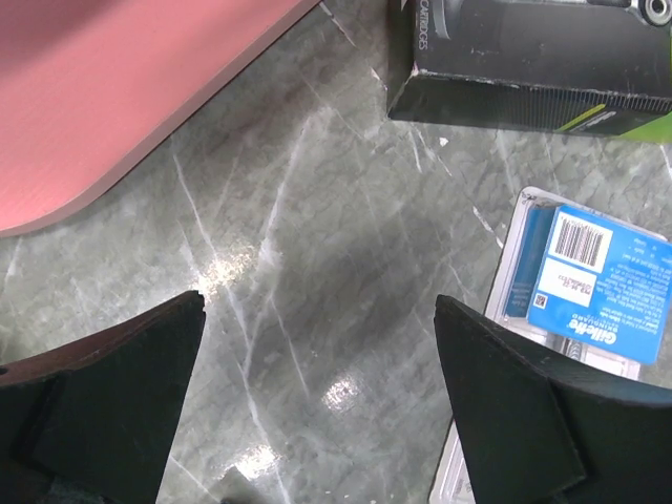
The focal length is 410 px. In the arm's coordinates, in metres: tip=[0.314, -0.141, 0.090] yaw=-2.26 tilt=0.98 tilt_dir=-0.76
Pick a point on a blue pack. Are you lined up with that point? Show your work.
Blue pack: at (591, 284)
Where the gripper would land if lowered vertically: (309, 299)
Error right in the image ≈ 0.154 m
Error up in the image ≈ 0.010 m
Image right, in the arm's axes = (cos(yaw), sin(yaw)) = (cos(-2.26), sin(-2.26)) = (-0.636, -0.772)
Image up, in the arm's axes = (-sin(yaw), cos(yaw)) = (0.772, -0.636)
Move = error right × image right + error up × image up = 0.154 × (-0.636, -0.772) + 0.010 × (0.772, -0.636) = (-0.090, -0.125) m
Target = tip + move = (0.314, -0.141) + (-0.090, -0.125) = (0.224, -0.266) m
Distance to move = √((-0.090)² + (-0.125)²) = 0.154 m
Lined up (within 0.02 m)? 0.154 ≥ 0.02, so no
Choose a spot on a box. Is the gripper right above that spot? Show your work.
Box: at (540, 65)
Where the gripper would land if lowered vertically: (309, 299)
Error right in the image ≈ 0.105 m
Error up in the image ≈ 0.112 m
Image right, in the arm's axes = (cos(yaw), sin(yaw)) = (cos(-2.26), sin(-2.26)) = (-0.636, -0.772)
Image up, in the arm's axes = (-sin(yaw), cos(yaw)) = (0.772, -0.636)
Move = error right × image right + error up × image up = 0.105 × (-0.636, -0.772) + 0.112 × (0.772, -0.636) = (0.020, -0.152) m
Target = tip + move = (0.314, -0.141) + (0.020, -0.152) = (0.334, -0.293) m
Distance to move = √(0.020² + (-0.152)²) = 0.153 m
Lined up (within 0.02 m)? 0.153 ≥ 0.02, so no
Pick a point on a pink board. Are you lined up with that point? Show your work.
Pink board: at (103, 76)
Where the gripper would land if lowered vertically: (309, 299)
Error right in the image ≈ -0.103 m
Error up in the image ≈ 0.107 m
Image right, in the arm's axes = (cos(yaw), sin(yaw)) = (cos(-2.26), sin(-2.26)) = (-0.636, -0.772)
Image up, in the arm's axes = (-sin(yaw), cos(yaw)) = (0.772, -0.636)
Move = error right × image right + error up × image up = -0.103 × (-0.636, -0.772) + 0.107 × (0.772, -0.636) = (0.148, 0.011) m
Target = tip + move = (0.314, -0.141) + (0.148, 0.011) = (0.462, -0.130) m
Distance to move = √(0.148² + 0.011²) = 0.148 m
Lined up (within 0.02 m)? 0.148 ≥ 0.02, so no
